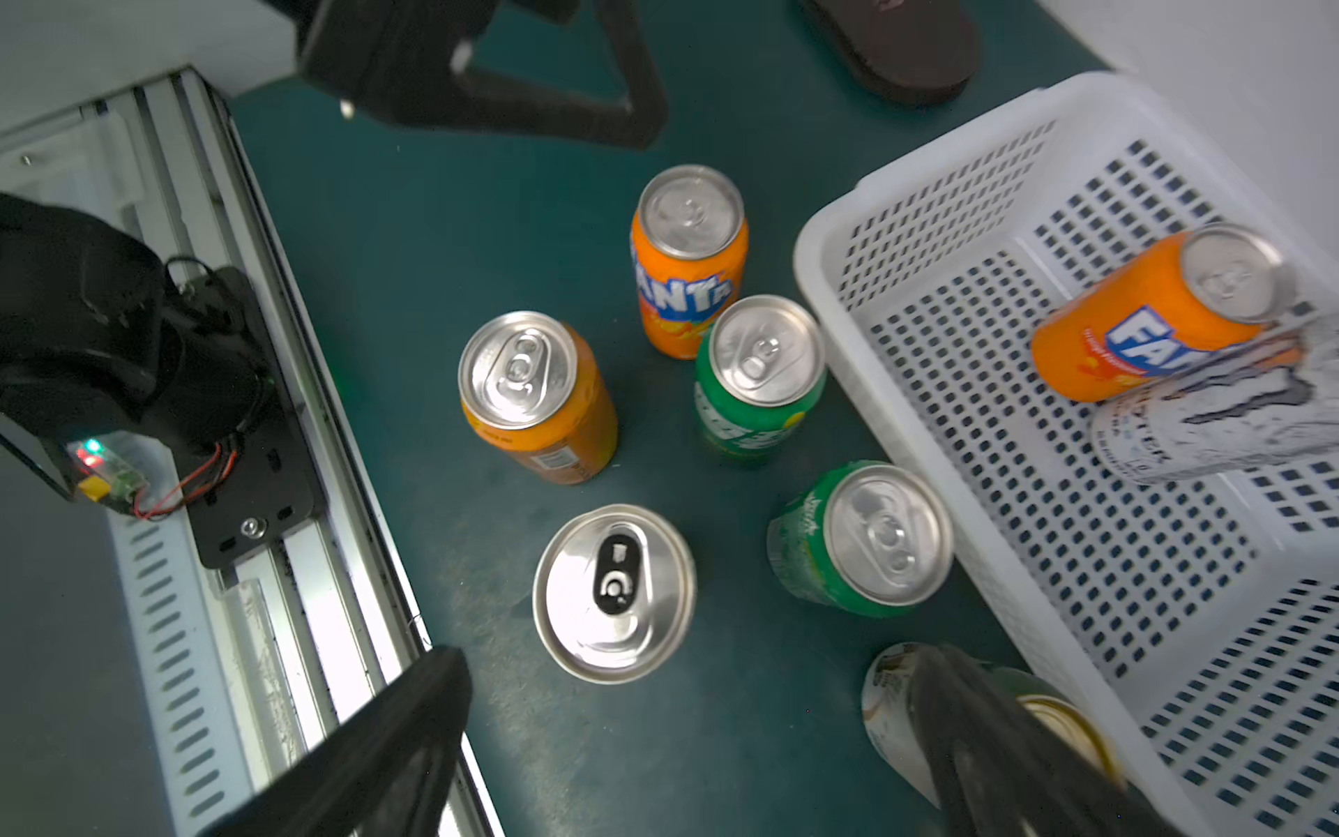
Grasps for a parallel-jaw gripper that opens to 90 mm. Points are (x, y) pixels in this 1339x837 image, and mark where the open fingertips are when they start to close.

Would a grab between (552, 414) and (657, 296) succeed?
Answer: No

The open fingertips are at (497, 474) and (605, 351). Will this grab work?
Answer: Yes

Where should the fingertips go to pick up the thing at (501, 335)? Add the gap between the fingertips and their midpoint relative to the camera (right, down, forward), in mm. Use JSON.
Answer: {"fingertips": [[465, 452], [610, 351]], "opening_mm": 86, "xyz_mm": [-72, -5, 241]}

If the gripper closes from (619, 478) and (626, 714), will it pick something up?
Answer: Yes

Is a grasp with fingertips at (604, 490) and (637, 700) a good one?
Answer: Yes

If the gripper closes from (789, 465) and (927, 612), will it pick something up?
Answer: Yes

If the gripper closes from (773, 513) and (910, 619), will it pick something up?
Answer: Yes

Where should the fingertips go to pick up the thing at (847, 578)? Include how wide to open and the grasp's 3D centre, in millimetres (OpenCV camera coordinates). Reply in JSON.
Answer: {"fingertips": [[832, 448], [881, 642]], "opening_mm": 85, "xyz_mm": [84, 59, 227]}

